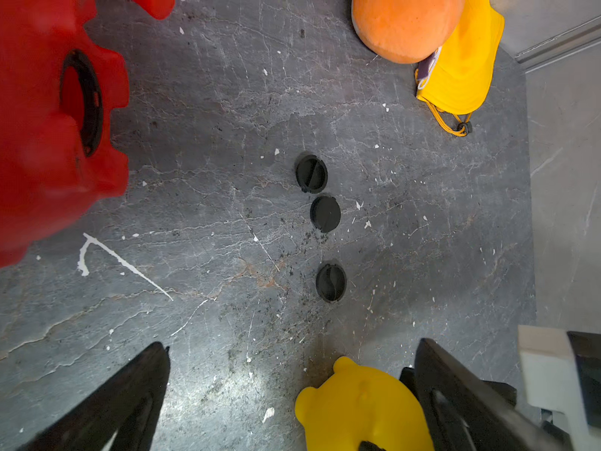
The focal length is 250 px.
Is the surface at 485,162 further away from the camera than the surface at 169,125? Yes or no?
Yes
Depth estimate for the surface at 105,270, please. Reply in plain English.
Roughly 16.2 cm from the viewpoint.
How far is it from the surface at 390,86 over to the surface at 105,270? Reply in plain English.
Close to 34.9 cm.
Depth of the surface at 296,277 from the viewer? Reply in plain English.
Looks like 24.1 cm.
Distance from camera: which is greater, the surface at 390,86 or the surface at 516,20? Reply in plain English.
It would be the surface at 516,20.
Judge whether the surface at 63,361 lies more than 30 cm away from the camera. Yes or no?
No
